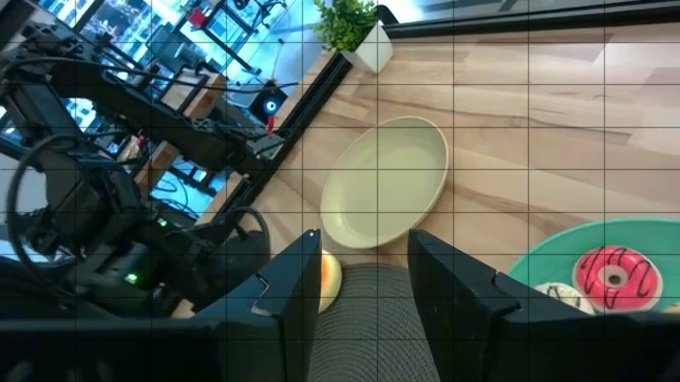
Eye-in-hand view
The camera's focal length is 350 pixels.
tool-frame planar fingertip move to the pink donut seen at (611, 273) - right 18.1 cm / down 8.5 cm
